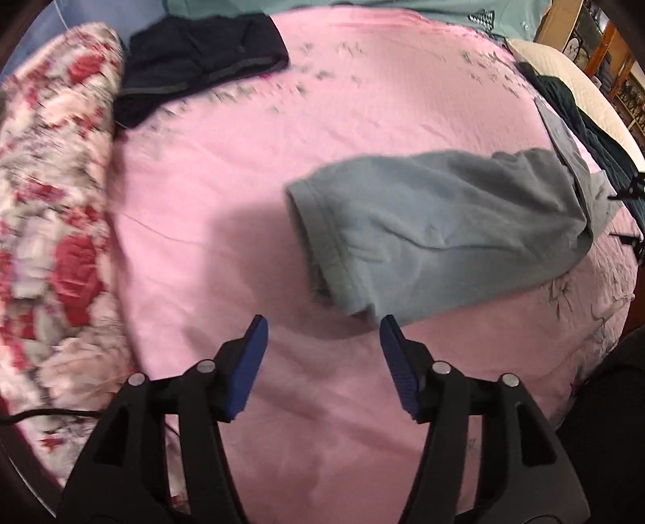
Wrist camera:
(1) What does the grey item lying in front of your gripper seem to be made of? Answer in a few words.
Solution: Soft fabric
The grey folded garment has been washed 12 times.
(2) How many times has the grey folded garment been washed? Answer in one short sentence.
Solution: It has been washed 12 times.
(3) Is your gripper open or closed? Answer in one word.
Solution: Open
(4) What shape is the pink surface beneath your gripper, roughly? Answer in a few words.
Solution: Roughly round or oval
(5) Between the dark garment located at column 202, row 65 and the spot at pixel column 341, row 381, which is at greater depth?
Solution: The dark garment located at column 202, row 65.
